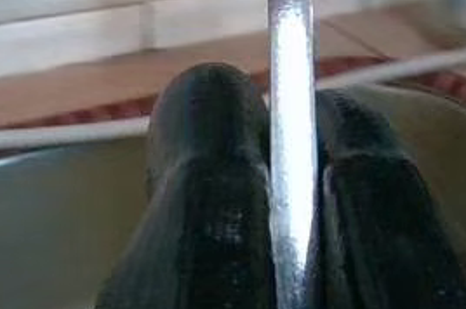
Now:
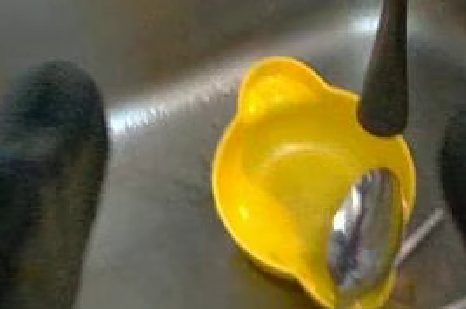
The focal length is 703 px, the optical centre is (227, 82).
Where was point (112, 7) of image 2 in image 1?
[79, 221]
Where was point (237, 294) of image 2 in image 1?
out of view
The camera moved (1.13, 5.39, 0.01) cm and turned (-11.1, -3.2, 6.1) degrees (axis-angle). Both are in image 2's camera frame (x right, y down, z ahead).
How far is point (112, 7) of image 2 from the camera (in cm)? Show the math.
In image 1: (79, 221)
Lens distortion: small
Without the rotation = (79, 221) rotated by (11.1, 3.2, -6.1) degrees = (130, 95)
Parallax in y = 95 - 7 = 88 px
Pixels from centre = 95 - 82 = 13 px
Depth = (focal length * move down - pixels from centre * move ahead) / parallax = (703 * 5.39 - 13 * 0.01) / 88 = (3789.17 - 0.13) / 88 = 3789.04 / 88 = 43.1 cm
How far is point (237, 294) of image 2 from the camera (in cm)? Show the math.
In image 1: out of view, so can't triangulate
Depth by eye ≈ 37.3 cm
